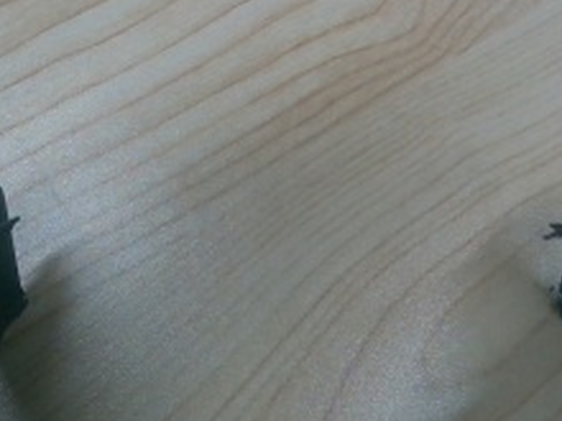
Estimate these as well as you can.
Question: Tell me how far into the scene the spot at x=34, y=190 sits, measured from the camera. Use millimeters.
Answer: 109 millimeters.

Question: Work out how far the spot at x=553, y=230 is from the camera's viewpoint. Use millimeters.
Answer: 109 millimeters.

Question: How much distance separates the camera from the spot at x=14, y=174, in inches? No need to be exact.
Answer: 4 inches.

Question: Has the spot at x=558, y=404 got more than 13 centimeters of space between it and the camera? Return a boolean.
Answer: False

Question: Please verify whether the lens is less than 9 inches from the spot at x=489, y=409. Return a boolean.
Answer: True

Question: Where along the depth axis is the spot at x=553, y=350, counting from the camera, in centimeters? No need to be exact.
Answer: 10 centimeters.

